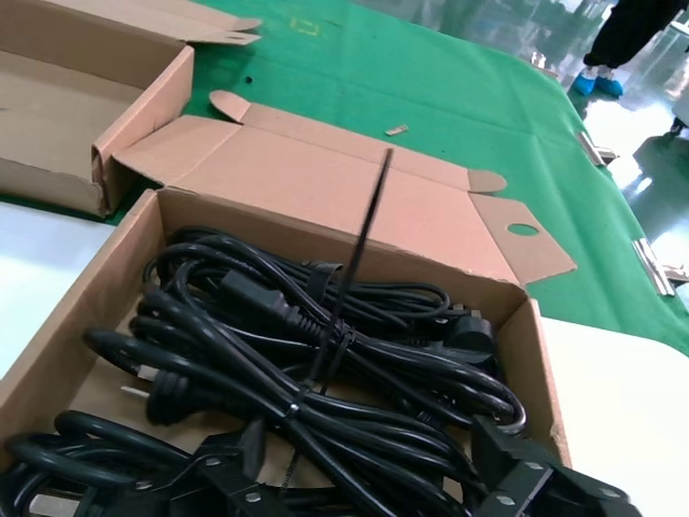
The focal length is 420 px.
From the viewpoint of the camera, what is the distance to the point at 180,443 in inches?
8.25

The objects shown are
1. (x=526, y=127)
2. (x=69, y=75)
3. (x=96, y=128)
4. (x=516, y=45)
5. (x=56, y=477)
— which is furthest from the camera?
(x=516, y=45)

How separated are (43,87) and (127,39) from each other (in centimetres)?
8.4

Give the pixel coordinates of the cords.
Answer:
[324, 367]

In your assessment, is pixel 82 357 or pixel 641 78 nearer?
pixel 82 357

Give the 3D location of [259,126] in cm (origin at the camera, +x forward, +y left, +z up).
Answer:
(40.7, 8.4, 13.0)

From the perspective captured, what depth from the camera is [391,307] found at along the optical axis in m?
0.26

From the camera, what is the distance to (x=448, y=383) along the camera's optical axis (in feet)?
0.68

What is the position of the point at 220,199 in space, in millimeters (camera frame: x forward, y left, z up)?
(257, 77, 37)

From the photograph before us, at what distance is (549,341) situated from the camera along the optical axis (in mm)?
317

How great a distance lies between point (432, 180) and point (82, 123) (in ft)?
1.04

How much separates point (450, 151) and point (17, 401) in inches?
17.31

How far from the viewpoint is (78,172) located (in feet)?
0.83

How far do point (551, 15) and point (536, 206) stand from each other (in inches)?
190.90

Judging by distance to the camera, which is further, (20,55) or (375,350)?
(20,55)

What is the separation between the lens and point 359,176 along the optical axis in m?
0.38

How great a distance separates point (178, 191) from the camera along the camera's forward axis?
252 millimetres

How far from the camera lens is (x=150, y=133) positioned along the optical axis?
0.32 metres
